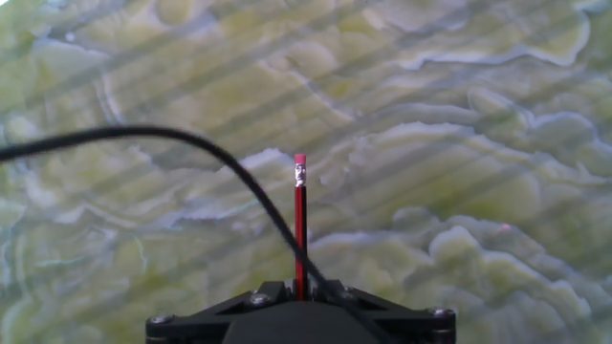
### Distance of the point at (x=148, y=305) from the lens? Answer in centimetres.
31.2 cm

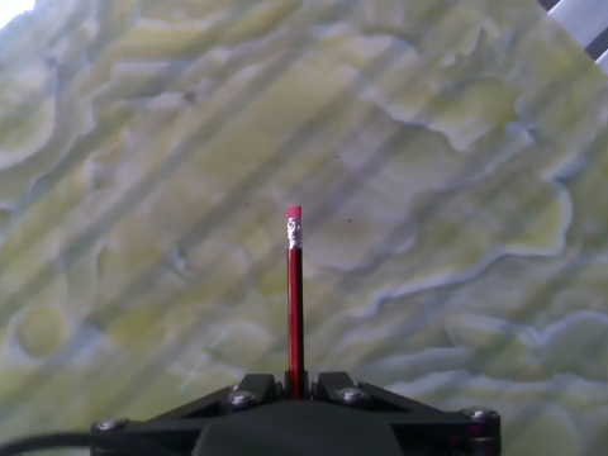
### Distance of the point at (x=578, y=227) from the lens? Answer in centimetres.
32.2 cm

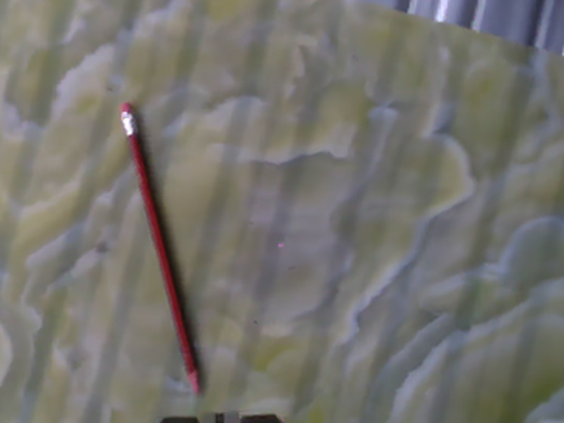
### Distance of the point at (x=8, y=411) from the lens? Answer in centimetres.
40.8 cm

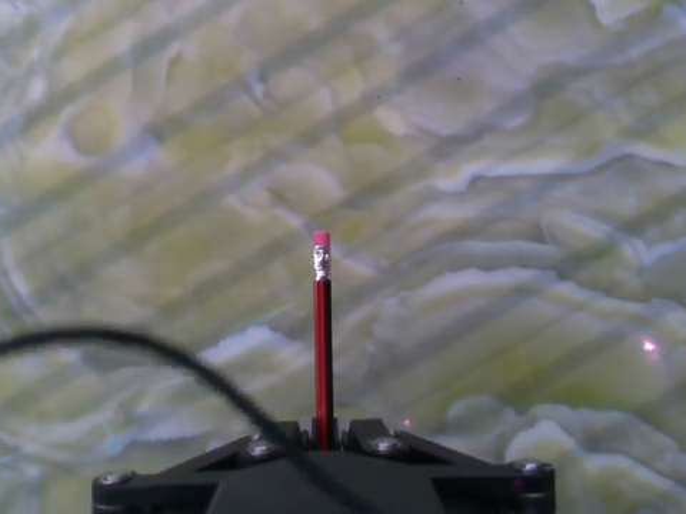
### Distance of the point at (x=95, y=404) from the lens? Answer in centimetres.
31.6 cm

